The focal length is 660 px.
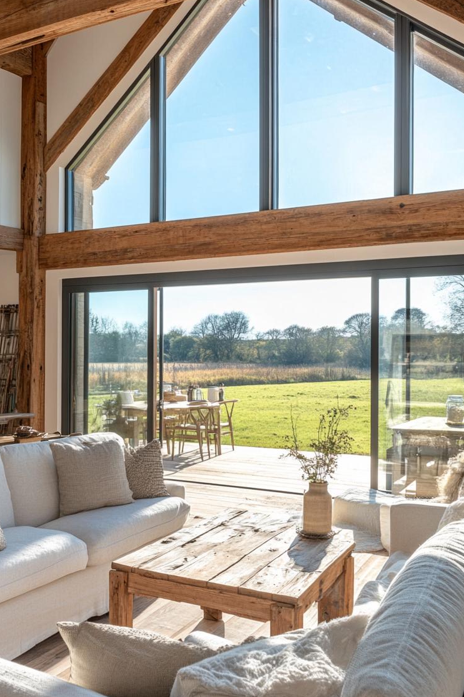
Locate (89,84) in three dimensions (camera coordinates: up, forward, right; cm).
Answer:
(287, 714, -156)

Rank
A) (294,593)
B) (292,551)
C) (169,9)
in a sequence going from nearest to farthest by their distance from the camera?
(294,593), (292,551), (169,9)

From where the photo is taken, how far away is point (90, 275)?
7.14 meters

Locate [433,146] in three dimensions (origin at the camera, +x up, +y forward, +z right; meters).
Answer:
(1.69, 5.56, 1.69)

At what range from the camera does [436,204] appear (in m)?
5.37

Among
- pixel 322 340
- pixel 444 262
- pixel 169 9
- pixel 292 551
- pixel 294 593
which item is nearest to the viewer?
pixel 294 593

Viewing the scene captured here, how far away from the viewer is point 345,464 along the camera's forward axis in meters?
8.89

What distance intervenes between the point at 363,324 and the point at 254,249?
19.9ft

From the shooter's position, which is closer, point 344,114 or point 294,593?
point 294,593

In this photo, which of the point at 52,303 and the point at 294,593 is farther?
the point at 52,303

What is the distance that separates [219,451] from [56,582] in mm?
6240

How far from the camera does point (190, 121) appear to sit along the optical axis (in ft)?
22.1

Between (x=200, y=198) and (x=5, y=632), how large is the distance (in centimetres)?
464

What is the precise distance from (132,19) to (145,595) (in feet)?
19.9

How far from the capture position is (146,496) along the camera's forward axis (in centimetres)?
410

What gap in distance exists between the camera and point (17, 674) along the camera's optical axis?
1350mm

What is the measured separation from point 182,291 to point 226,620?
31.1 ft

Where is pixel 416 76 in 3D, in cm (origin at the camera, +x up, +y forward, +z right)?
(232, 565, 158)

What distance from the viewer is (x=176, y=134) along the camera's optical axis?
6791mm

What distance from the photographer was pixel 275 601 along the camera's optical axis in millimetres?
2500

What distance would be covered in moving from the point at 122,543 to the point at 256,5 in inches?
208

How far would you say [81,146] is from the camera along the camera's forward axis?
7308mm

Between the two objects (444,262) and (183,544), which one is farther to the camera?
(444,262)
